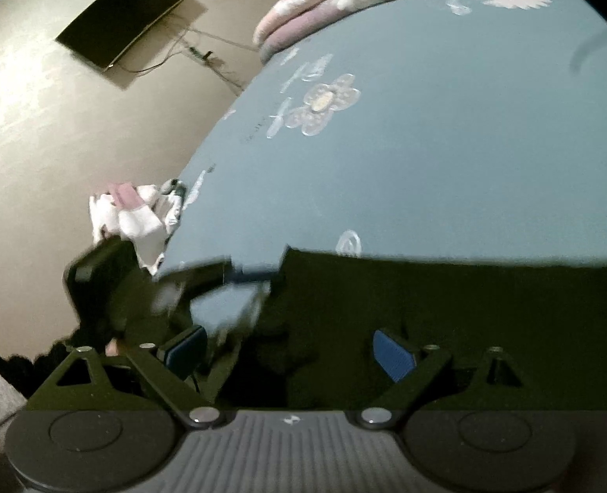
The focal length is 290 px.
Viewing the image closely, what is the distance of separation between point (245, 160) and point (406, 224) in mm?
448

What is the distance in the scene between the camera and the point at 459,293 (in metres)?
0.178

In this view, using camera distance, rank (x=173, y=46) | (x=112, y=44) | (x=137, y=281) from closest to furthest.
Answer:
1. (x=137, y=281)
2. (x=112, y=44)
3. (x=173, y=46)

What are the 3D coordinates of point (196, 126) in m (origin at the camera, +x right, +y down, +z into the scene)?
(-0.610, -0.706, 1.504)

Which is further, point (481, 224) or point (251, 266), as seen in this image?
point (251, 266)

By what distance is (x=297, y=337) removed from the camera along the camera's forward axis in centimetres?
25.7

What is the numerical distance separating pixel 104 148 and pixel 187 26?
911mm

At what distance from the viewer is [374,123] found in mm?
351

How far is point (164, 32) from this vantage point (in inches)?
48.82

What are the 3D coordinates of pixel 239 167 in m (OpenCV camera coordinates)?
(-0.136, -0.172, 0.601)

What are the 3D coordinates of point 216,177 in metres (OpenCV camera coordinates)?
(-0.217, -0.175, 0.690)

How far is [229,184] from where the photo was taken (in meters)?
0.593

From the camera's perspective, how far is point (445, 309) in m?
0.181

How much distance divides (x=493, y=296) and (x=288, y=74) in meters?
0.813

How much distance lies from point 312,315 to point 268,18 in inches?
50.95

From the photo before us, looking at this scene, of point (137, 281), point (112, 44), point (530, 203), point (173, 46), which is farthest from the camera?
point (173, 46)

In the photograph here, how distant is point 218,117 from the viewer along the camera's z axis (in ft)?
5.114

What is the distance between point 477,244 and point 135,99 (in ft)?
5.672

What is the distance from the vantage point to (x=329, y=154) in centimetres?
38.5

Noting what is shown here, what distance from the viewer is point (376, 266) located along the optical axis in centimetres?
23.8

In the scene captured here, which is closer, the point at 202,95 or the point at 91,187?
the point at 91,187

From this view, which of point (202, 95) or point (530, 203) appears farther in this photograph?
point (202, 95)

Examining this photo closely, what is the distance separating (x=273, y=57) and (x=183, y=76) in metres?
0.677
